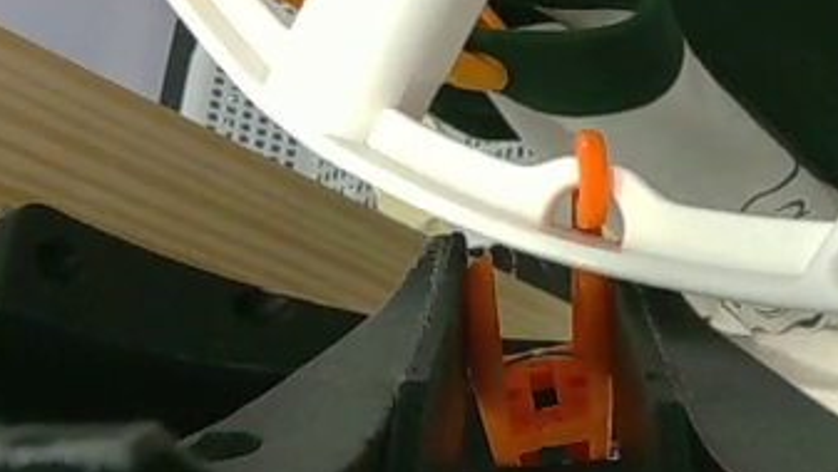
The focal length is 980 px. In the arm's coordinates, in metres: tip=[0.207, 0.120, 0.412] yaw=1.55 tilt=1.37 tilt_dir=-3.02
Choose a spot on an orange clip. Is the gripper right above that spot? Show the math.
Orange clip: pixel (545, 401)
Where the gripper would land: (540, 266)
Offset right in the image ≈ -0.005 m
Offset up in the image ≈ -0.019 m
Image right, in the arm's axes = (cos(yaw), sin(yaw)) = (cos(1.55), sin(1.55)) = (0.021, 1.000)
Image up, in the arm's axes = (-sin(yaw), cos(yaw)) = (-1.000, 0.021)
Move = offset right × image right + offset up × image up = -0.005 × (0.021, 1.000) + (-0.019) × (-1.000, 0.021) = (0.019, -0.005) m
Target = tip + move = (0.207, 0.120) + (0.019, -0.005) = (0.226, 0.115) m
Distance to move = √(0.019² + (-0.005)²) = 0.01965 m
Lined up (within 0.02 m)? 0.01965 < 0.02, so yes
